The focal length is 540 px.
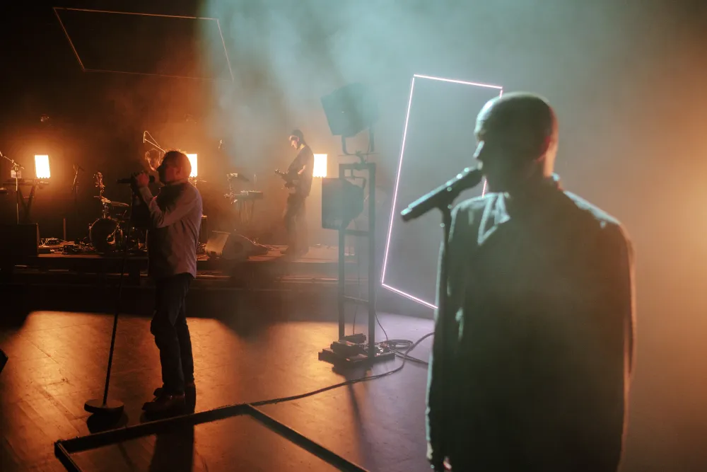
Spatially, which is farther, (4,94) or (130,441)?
(4,94)

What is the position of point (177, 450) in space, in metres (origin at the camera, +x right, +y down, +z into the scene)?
(-0.91, 1.11, 2.79)

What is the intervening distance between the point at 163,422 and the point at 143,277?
466 centimetres

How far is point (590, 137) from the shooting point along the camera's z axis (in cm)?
419

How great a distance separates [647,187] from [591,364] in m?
3.41

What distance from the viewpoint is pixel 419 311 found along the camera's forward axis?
252 inches

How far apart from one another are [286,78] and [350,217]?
6311 millimetres

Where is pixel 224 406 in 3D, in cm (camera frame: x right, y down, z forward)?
(-80, 106, 334)

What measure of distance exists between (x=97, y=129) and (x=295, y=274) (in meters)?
5.87

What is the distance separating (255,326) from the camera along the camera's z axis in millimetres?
5641

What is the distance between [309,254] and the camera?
820cm

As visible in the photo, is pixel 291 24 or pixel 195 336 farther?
pixel 291 24

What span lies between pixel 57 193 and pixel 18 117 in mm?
1616

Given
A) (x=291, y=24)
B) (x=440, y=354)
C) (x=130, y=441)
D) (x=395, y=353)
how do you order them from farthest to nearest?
(x=291, y=24) → (x=395, y=353) → (x=130, y=441) → (x=440, y=354)

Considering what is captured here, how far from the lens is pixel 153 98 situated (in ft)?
34.3

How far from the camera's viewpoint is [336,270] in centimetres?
721

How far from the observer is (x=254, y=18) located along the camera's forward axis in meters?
9.34

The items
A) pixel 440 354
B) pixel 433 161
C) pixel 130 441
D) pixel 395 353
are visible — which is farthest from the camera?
pixel 433 161

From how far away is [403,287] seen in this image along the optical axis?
252 inches

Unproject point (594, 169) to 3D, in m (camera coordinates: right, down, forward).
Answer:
(1.88, -0.52, 4.19)

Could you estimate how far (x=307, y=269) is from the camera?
23.6ft

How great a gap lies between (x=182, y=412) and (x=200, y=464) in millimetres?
687

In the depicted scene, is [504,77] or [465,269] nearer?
[465,269]
